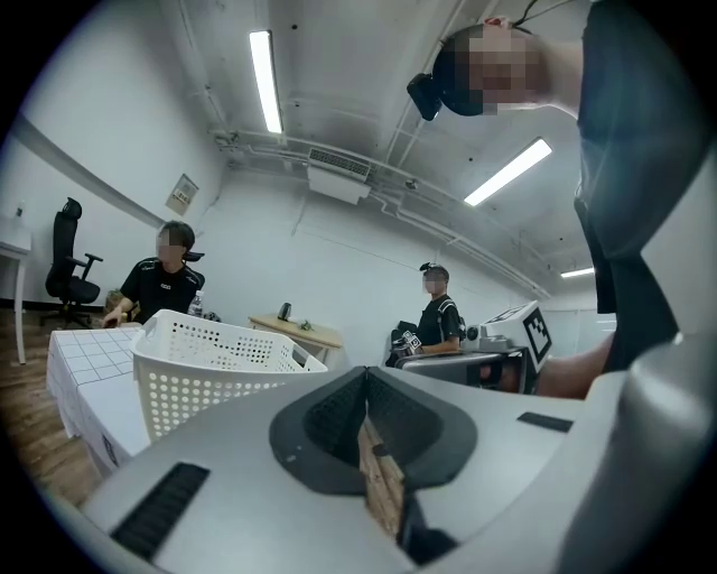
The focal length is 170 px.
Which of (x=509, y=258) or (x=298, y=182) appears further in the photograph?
(x=509, y=258)

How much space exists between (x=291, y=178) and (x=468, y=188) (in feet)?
10.79

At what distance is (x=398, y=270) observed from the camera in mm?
3016

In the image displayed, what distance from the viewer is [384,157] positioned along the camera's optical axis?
88.88 inches

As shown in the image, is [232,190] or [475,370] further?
[232,190]

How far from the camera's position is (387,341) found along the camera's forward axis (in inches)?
112.39

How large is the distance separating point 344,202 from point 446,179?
1.88m

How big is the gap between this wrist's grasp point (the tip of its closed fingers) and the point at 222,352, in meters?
0.48

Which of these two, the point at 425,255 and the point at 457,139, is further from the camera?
the point at 425,255

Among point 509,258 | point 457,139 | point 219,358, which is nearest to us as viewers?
point 219,358

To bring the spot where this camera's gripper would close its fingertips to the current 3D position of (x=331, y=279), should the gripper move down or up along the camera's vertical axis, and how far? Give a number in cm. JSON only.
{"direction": "up", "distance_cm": 16.0}

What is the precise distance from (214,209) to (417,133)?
12.533ft

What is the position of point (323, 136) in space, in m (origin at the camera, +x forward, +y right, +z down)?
(2.139, -0.584, -2.388)

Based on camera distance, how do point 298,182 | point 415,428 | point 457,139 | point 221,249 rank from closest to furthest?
point 415,428, point 457,139, point 221,249, point 298,182

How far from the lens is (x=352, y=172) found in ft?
7.41

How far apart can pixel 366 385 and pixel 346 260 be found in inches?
112.13

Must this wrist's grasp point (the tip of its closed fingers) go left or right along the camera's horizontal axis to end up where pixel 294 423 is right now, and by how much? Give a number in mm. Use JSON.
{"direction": "left", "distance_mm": 32}

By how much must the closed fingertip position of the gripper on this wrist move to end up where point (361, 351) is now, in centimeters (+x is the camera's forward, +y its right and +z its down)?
(266.1, 1.5, 106.5)

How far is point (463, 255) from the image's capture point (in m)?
3.27

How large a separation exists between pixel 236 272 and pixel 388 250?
2.74 meters

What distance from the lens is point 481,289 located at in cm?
326.4

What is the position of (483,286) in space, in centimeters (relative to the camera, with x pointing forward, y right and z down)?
(328.3, 275.1, 1.0)

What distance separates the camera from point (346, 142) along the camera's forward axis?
7.247ft

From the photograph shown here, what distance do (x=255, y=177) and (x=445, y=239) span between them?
13.074 ft

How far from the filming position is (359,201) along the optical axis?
3031mm

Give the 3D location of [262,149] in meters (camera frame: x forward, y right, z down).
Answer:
(2.237, -1.701, -2.390)

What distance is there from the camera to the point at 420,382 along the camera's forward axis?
8.3 cm
